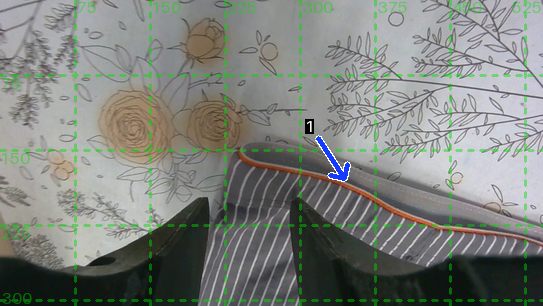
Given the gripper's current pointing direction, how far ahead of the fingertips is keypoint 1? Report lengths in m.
roughly 0.013 m
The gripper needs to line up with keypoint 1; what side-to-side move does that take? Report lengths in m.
0.048 m to the right
